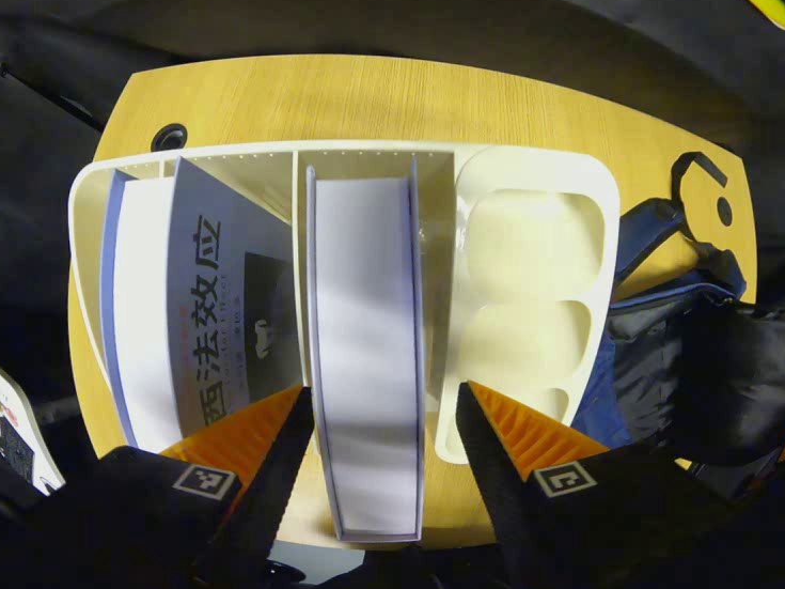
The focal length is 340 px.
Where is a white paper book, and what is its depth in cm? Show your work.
Location: (363, 258)
Endpoints: (310, 356), (422, 352)
Apparent size = √((422 − 310)² + (356 − 352)²) = 112 px
True size ≈ 3.9 cm
Depth = focal length × true size / apparent size = 340 × 3.9 / 112 = 11.8 cm
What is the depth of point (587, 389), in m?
0.299
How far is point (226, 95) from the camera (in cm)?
33.8
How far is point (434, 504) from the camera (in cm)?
30.4
